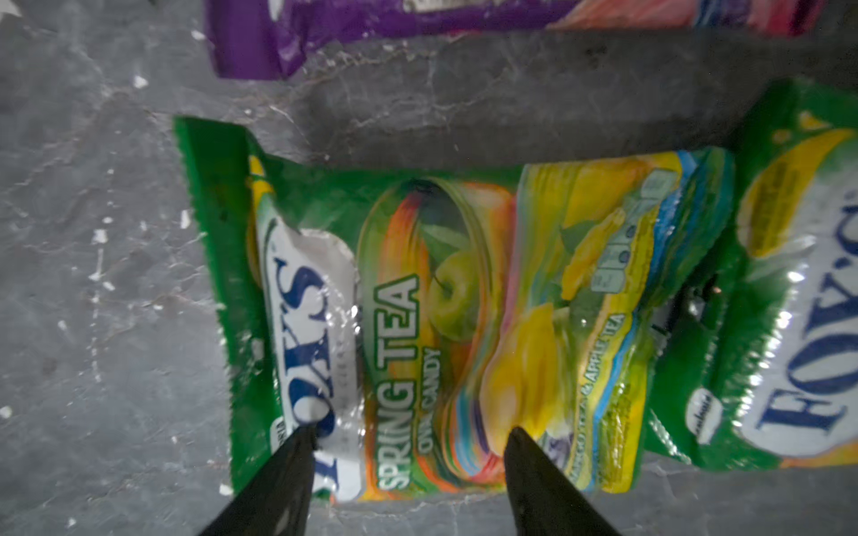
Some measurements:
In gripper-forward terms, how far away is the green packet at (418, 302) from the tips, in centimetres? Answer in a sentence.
The approach-axis offset between the TCP and the green packet at (418, 302) is 1.0 cm.
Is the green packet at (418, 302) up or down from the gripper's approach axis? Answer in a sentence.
In the end effector's frame, pointing straight at the green packet at (418, 302) requires the gripper to move up.
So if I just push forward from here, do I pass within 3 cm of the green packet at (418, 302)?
No
